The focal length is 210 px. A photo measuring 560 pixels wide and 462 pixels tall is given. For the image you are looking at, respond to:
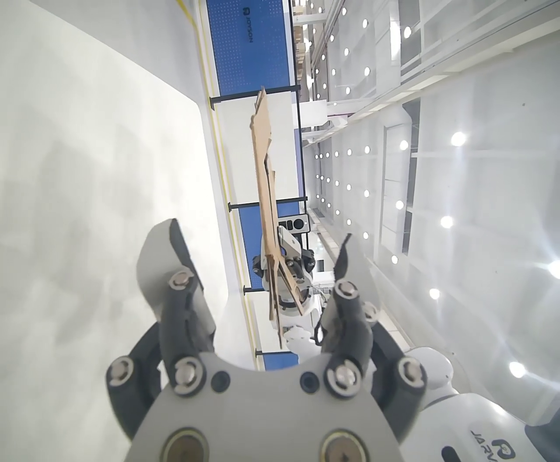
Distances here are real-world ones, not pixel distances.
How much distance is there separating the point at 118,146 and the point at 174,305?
26.4 cm

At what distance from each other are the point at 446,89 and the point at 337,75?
327.3 centimetres

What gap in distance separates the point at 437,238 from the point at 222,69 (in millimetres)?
4814

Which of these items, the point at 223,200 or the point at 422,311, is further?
the point at 422,311

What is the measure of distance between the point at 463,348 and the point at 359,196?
4.421 metres

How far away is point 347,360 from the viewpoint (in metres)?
0.062

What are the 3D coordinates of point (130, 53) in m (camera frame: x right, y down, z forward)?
(-0.815, -1.073, 1.149)

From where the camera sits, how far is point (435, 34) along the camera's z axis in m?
3.344

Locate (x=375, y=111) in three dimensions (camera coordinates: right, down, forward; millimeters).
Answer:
(2750, -3146, 5186)

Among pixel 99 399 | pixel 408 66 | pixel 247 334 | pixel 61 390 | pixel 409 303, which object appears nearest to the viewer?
pixel 61 390

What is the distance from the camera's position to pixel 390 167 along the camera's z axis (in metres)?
5.159

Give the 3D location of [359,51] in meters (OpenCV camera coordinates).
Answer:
(2.373, -4.735, 5.132)

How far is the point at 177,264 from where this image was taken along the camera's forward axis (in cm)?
9.5

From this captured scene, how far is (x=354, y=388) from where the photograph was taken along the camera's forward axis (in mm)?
54

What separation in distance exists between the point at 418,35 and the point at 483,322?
5.441m

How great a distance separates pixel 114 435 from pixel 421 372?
0.309 metres

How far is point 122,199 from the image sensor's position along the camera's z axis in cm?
25.3

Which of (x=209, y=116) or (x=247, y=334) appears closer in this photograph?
(x=209, y=116)

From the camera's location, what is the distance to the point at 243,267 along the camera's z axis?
3562 millimetres

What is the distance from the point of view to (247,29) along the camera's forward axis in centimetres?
240.1

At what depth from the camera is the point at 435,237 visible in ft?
13.580

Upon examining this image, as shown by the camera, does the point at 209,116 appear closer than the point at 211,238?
No

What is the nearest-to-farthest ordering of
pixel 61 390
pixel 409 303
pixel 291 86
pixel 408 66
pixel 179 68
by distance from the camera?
pixel 61 390, pixel 179 68, pixel 291 86, pixel 408 66, pixel 409 303
